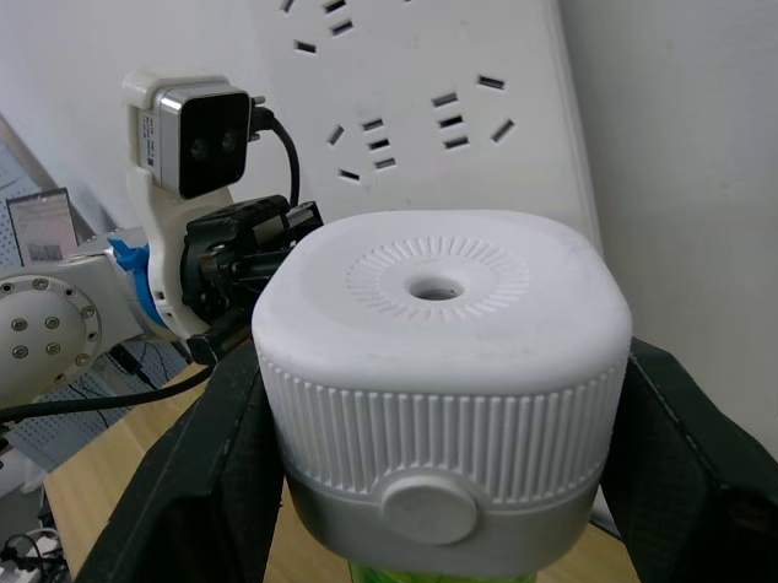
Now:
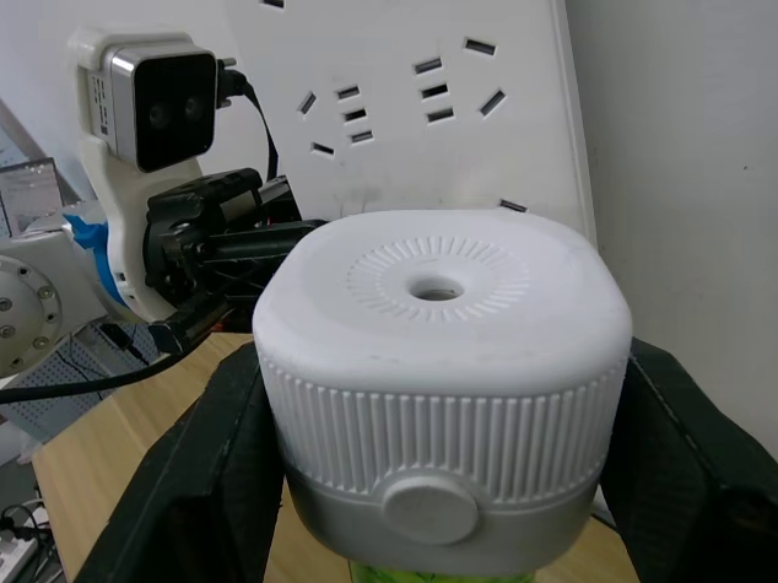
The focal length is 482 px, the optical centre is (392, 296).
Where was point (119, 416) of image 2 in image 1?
[131, 439]
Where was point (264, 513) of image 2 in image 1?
on the gripper
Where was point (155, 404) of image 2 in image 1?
[166, 426]
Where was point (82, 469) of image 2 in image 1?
[95, 491]
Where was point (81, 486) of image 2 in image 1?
[94, 508]
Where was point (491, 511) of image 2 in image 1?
on the gripper
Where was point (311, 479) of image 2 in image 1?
on the gripper
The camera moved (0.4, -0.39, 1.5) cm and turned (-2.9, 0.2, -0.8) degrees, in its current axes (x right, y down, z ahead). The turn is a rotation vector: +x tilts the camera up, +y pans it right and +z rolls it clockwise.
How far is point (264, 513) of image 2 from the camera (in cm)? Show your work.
Same point in image 1: it moves with the camera, so can't triangulate
Depth ≈ 7.2 cm
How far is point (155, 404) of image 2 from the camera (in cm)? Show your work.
Same point in image 1: (166, 426)
Lens distortion: small
Without the rotation = (166, 426) rotated by (2.9, -0.2, 0.8) degrees = (165, 397)
Shift in x = 165 − 155 = 10 px
Pixels from centre = 165 − 392 = -227 px
Depth = (focal length × move right − pixels from centre × move ahead) ÷ shift = (482 × 0.4 − (-227) × 1.5) ÷ 10 = (192.8 − (-340.5)) ÷ 10 = 533.3 ÷ 10 = 53.3 cm
